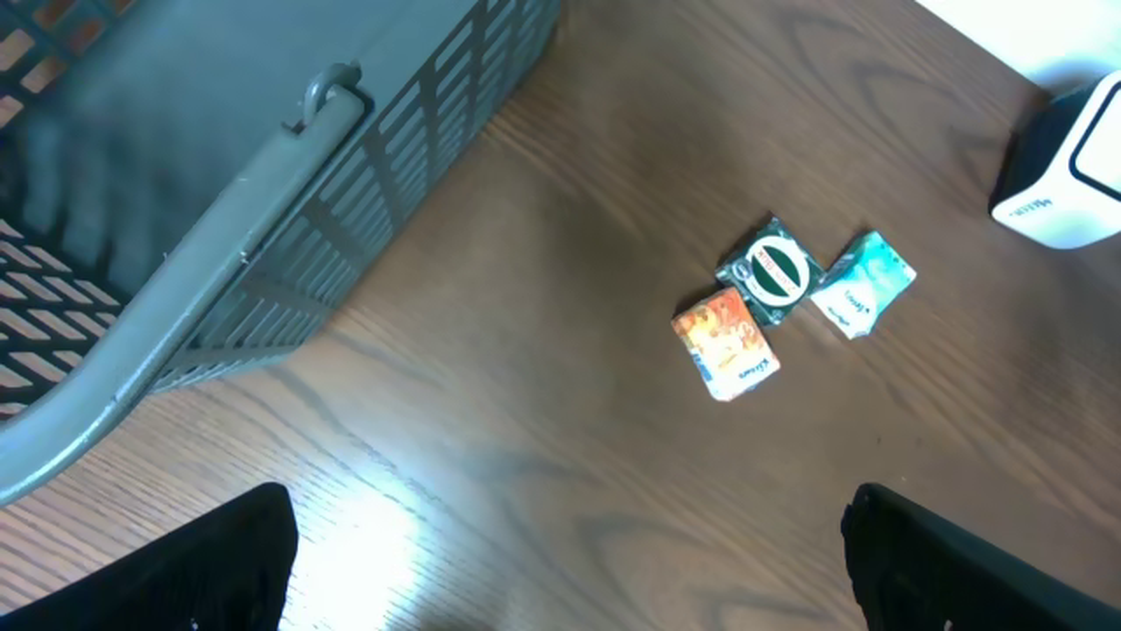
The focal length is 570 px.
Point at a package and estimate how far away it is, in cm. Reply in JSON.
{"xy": [719, 330], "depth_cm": 42.9}
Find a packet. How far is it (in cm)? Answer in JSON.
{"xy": [773, 270], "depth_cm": 44.9}
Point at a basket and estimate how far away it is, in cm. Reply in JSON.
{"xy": [165, 211], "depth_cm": 40.6}
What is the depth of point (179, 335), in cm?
16.8
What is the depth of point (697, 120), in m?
0.482
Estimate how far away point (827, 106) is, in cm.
50.3
